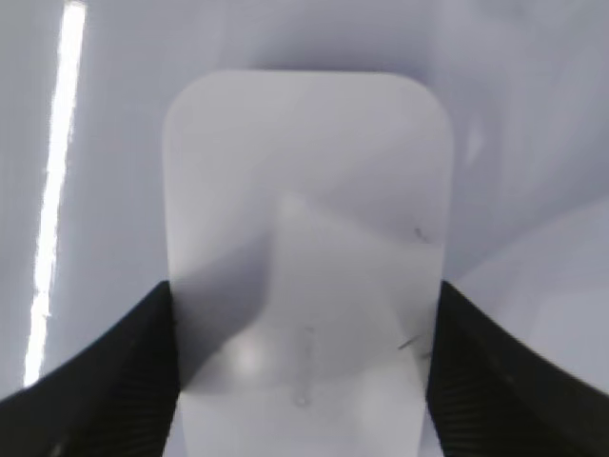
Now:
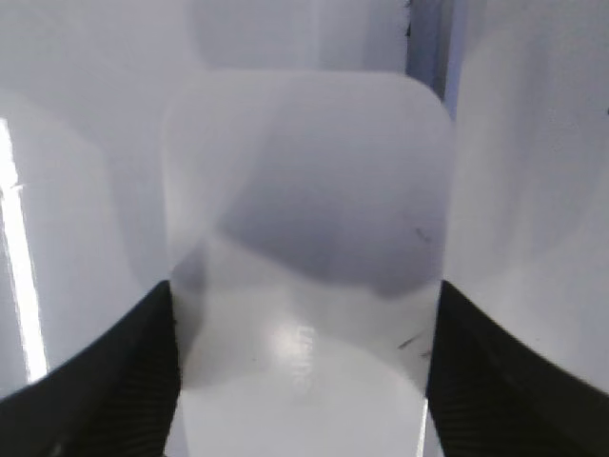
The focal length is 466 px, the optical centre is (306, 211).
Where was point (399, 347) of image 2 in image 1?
moved
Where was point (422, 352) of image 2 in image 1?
moved
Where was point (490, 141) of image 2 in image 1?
out of view
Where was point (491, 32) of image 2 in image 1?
out of view
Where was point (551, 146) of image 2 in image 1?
out of view
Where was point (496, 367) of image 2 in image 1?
on the gripper
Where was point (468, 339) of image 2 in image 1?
on the gripper
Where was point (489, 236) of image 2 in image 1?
out of view
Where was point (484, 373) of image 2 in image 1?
on the gripper
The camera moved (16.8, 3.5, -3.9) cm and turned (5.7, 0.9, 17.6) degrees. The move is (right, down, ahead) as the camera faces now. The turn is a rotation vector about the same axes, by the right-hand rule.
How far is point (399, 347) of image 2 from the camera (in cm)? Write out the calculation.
In image 1: it moved, so can't triangulate
Estimated depth ≈ 11.0 cm
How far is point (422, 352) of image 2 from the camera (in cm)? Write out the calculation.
In image 1: it moved, so can't triangulate
Estimated depth ≈ 11.1 cm
